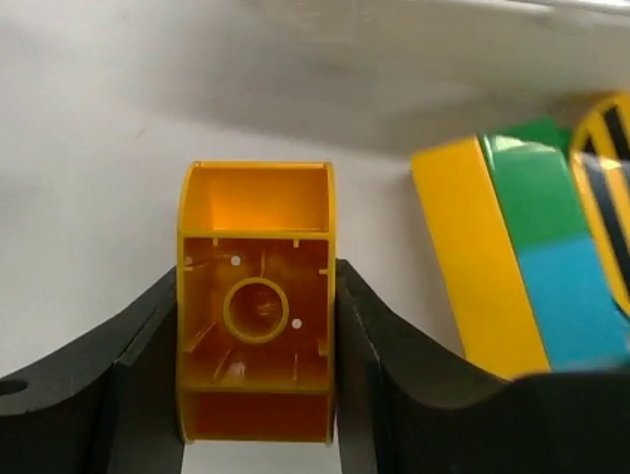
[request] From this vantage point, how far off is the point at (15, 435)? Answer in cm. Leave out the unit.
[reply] 4.8
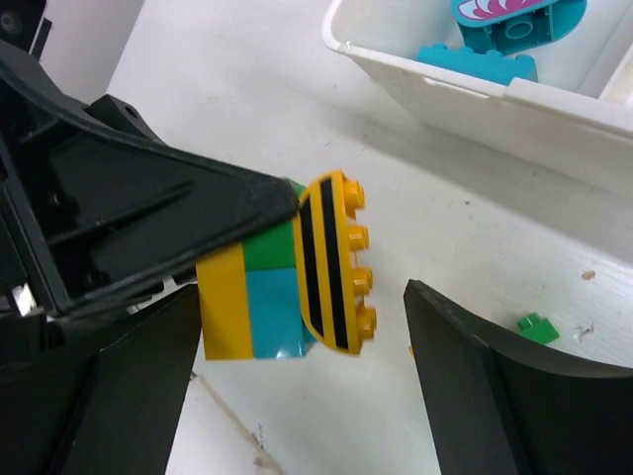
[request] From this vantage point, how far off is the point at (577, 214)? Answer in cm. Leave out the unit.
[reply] 19.6
